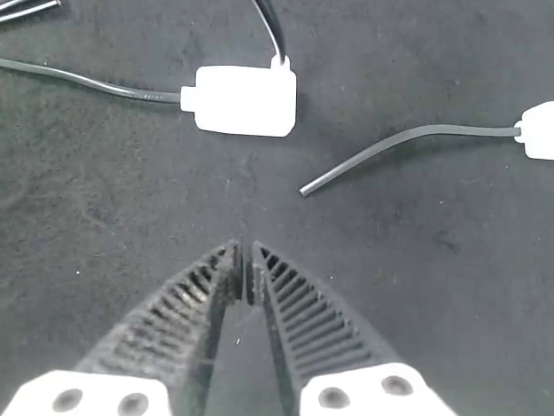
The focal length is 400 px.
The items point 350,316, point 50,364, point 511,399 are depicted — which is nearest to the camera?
point 350,316

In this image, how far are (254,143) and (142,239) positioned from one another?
75 mm

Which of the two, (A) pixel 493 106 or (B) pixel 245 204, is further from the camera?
(A) pixel 493 106

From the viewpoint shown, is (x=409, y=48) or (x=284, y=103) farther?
(x=409, y=48)

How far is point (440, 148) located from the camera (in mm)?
224

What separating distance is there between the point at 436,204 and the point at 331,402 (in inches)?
6.62

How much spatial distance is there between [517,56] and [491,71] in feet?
0.07

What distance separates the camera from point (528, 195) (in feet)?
0.75

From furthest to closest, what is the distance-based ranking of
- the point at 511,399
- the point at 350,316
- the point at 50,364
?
1. the point at 511,399
2. the point at 50,364
3. the point at 350,316

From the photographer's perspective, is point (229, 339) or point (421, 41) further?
point (421, 41)

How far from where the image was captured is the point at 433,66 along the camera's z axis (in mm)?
228

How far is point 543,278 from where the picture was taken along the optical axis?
22.5 cm

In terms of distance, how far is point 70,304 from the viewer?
19.3 centimetres

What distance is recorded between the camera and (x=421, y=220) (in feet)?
0.72

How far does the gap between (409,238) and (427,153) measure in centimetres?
4.8

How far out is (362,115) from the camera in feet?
0.72

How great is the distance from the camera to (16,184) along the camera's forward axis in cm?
19.4

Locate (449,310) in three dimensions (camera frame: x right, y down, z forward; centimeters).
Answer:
(9.1, 5.4, 21.7)

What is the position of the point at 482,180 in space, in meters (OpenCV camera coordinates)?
(0.114, -0.015, 0.226)

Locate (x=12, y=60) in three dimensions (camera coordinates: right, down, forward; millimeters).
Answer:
(-132, -74, 198)

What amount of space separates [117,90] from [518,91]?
221 millimetres

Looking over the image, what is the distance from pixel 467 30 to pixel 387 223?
0.12 metres

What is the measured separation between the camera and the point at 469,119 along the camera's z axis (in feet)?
0.75
